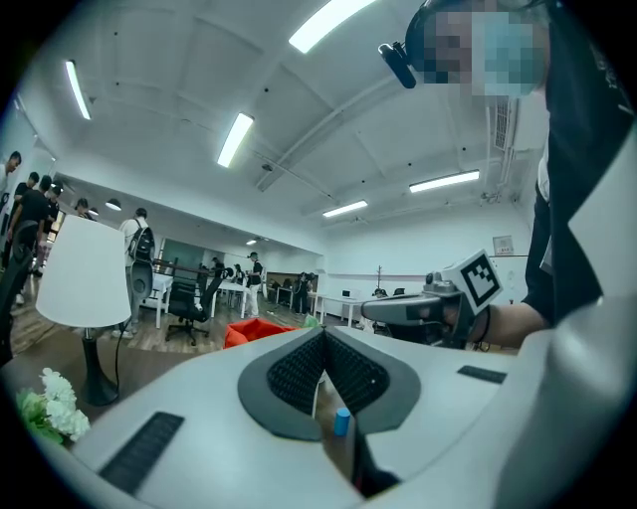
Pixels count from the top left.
Compared with the surface at (319, 162), the surface at (365, 220) is farther from the lens by 1.3 m.
The camera is separated from the surface at (257, 245) by 5.5 m.
The distance from the camera to the surface at (340, 254) is 4.8 m.
Looking through the camera, the surface at (371, 243) is about 4.2 m away.
Measured from the camera, the farther of the surface at (331, 358) and the surface at (398, 149) is the surface at (398, 149).
The 3D distance between the surface at (319, 162) and the surface at (371, 243) comes to 2.6 m.
